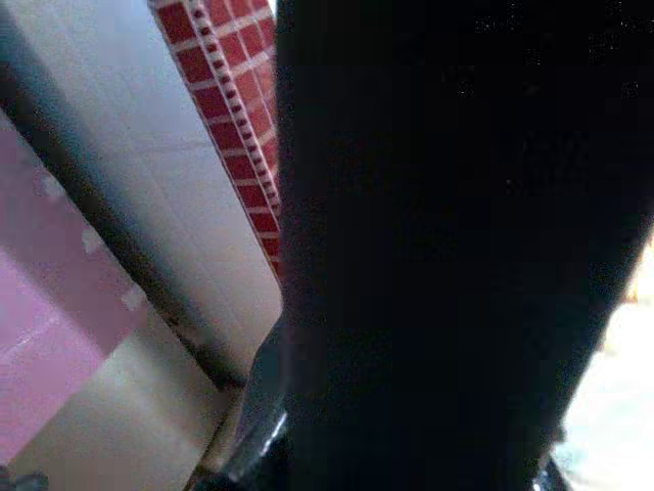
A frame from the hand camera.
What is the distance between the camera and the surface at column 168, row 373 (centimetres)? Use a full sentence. Along the camera's viewing axis, the surface at column 168, row 373 is 83.9 centimetres out.
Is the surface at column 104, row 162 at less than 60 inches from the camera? yep
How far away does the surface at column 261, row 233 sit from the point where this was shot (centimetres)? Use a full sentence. The camera is separated from the surface at column 261, row 233 by 64.1 centimetres.
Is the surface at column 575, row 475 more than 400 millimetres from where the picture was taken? yep
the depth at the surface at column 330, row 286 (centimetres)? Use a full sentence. From where the picture was taken, the surface at column 330, row 286 is about 6.5 centimetres away.
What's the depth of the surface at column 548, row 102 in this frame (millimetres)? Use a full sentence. The surface at column 548, row 102 lies at roughly 52 millimetres from the camera.
